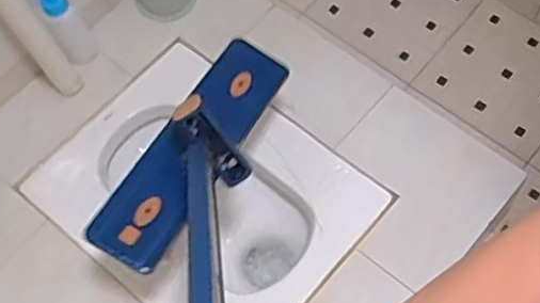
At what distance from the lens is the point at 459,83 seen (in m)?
1.438

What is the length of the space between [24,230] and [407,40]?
885 mm

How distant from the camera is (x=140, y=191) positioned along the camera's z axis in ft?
3.225

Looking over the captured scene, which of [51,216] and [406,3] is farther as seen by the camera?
[406,3]

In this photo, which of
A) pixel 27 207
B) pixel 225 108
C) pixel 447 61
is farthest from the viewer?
pixel 447 61

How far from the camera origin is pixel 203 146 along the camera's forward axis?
0.943 m

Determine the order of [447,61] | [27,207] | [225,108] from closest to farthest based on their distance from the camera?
[225,108] < [27,207] < [447,61]

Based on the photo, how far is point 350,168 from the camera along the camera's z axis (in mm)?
1191

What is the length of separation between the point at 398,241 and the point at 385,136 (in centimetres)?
18.8

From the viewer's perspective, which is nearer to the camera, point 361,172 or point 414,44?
point 361,172

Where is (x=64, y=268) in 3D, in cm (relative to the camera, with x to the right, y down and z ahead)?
(-34.5, 19.8, 116.6)

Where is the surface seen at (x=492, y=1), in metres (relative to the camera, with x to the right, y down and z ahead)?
(0.503, -0.339, 1.515)

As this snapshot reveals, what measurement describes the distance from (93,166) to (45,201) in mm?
104

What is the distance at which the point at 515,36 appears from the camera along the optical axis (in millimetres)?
1475

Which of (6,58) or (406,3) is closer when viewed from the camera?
(6,58)

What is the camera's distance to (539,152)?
4.411ft

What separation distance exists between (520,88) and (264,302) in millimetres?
728

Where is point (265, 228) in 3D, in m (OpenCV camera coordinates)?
(-0.009, 0.149, 1.303)

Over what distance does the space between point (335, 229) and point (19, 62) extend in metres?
0.651

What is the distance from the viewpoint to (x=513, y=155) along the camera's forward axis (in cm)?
136.4

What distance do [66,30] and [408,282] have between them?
779 millimetres

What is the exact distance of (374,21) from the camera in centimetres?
154.9

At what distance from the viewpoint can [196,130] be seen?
937 mm
